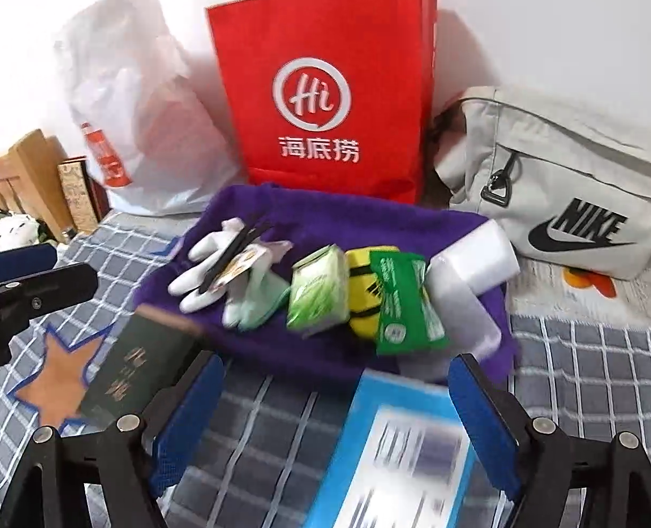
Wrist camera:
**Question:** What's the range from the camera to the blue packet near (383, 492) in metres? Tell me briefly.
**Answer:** About 0.157m from the camera.

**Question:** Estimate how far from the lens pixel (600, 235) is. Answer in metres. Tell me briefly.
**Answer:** Estimated at 0.271m.

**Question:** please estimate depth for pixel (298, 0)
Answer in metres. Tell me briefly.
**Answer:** Looks like 0.240m.

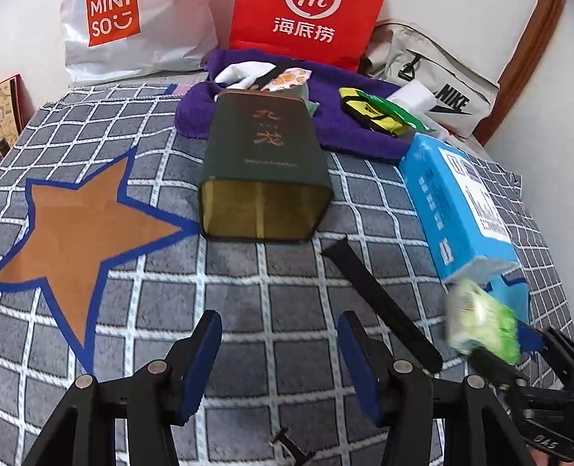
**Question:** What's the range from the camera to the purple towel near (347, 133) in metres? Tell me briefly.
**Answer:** About 0.254m from the camera.

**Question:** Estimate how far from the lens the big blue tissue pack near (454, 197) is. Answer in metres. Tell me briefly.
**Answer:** Estimated at 0.202m.

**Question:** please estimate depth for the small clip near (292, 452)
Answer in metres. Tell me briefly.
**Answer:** Looks like 0.111m.

